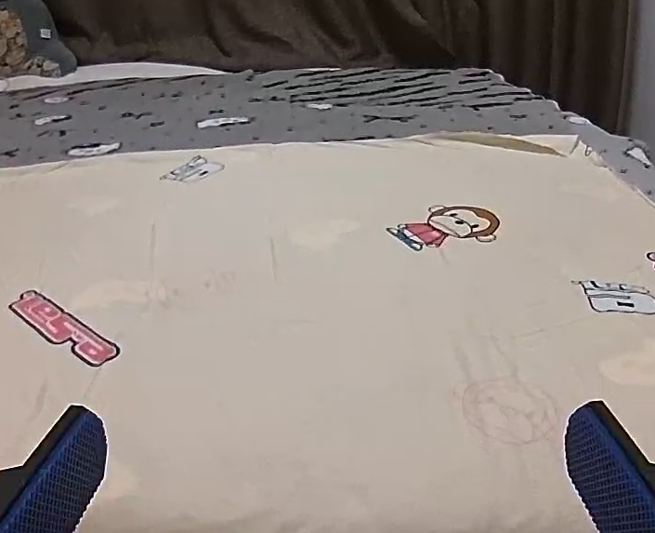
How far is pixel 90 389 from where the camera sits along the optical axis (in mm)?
357

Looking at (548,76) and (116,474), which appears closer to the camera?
(116,474)

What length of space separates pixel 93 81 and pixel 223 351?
1363mm

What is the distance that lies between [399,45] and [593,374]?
60.10 inches

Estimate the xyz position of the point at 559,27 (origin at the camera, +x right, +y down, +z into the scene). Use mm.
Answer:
(773, -791, 1680)

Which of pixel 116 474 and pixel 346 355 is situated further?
pixel 346 355

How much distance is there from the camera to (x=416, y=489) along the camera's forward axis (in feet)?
0.940

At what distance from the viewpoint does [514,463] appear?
295 millimetres

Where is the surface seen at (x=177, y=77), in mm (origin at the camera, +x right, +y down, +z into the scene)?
(-415, -521, 1493)

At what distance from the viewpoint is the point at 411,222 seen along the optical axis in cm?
58.6

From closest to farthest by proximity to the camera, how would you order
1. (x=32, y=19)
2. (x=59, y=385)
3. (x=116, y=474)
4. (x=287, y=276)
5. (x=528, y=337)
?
1. (x=116, y=474)
2. (x=59, y=385)
3. (x=528, y=337)
4. (x=287, y=276)
5. (x=32, y=19)

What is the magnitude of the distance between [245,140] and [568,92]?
1408 mm

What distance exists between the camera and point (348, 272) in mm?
497

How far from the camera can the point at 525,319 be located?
42.0 centimetres

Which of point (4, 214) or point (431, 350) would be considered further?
point (4, 214)

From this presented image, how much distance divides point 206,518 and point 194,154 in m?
0.603

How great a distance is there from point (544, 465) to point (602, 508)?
0.220 metres

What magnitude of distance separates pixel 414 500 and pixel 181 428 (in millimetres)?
144

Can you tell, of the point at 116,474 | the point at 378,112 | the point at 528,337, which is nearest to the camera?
the point at 116,474

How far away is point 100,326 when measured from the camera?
0.425 m

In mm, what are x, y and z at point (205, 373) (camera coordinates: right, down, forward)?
(-82, 72, 376)

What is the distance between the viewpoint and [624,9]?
1623mm

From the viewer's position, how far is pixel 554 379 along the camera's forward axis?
354 millimetres
